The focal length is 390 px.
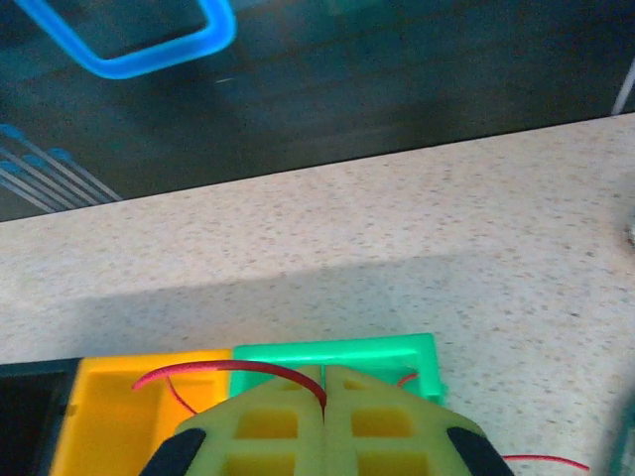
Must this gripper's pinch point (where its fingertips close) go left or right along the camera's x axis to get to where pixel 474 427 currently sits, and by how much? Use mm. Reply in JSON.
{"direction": "right", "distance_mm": 24}

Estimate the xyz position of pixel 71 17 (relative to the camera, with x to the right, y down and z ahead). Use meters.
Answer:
(-0.167, -0.152, 0.260)

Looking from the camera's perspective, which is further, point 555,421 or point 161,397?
point 161,397

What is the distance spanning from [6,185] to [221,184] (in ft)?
0.846

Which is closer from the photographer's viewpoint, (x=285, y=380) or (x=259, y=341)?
(x=285, y=380)

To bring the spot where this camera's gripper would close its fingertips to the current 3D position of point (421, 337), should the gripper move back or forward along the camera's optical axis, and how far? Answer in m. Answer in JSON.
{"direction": "forward", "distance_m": 0.114}

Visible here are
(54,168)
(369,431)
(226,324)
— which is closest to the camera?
(369,431)

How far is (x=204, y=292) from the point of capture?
1.190 feet

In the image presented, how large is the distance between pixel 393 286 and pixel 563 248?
0.125m

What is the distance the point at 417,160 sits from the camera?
1.155ft

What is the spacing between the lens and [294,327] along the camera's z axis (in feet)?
1.045

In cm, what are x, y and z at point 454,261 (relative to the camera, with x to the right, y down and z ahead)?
(10.5, 1.5, 30.0)

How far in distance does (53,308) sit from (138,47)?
299 millimetres

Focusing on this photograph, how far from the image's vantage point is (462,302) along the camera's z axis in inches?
11.21

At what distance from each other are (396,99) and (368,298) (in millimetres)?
161

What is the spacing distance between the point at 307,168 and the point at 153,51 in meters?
0.168

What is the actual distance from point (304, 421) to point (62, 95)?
1.202 feet

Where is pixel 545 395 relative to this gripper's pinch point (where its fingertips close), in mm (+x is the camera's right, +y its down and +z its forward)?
(142, 63, 151)

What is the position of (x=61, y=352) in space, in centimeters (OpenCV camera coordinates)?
(-25.9, 11.1, 38.5)

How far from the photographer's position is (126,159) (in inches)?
15.39

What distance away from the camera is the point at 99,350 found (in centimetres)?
37.1

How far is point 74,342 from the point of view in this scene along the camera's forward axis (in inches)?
15.18

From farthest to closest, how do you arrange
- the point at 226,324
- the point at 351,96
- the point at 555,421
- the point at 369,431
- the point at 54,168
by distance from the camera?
the point at 54,168
the point at 226,324
the point at 351,96
the point at 555,421
the point at 369,431

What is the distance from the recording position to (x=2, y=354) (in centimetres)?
41.0

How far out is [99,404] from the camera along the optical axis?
0.881ft

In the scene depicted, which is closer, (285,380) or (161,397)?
(285,380)

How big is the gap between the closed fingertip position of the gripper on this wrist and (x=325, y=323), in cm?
22.0
